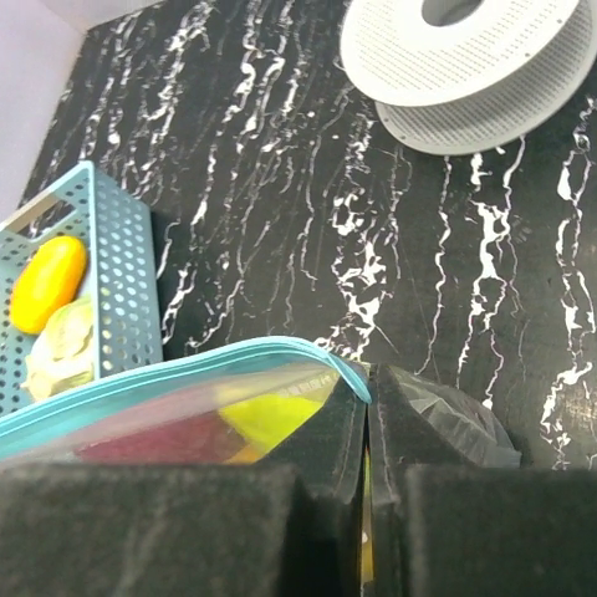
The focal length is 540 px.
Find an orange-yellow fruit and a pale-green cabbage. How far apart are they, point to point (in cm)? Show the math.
Orange-yellow fruit: at (47, 282), depth ≈ 58.9 cm
Pale-green cabbage: at (61, 348), depth ≈ 46.2 cm
Offset in the image plane ≈ 10.9 cm
Depth offset = 58.9 − 46.2 = 12.7 cm
Straight-line distance = √(offset in the image plane² + depth offset²) = √(10.9² + 12.7²) = 16.7 cm
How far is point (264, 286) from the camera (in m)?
0.49
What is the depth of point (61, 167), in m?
0.75
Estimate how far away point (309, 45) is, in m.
0.58
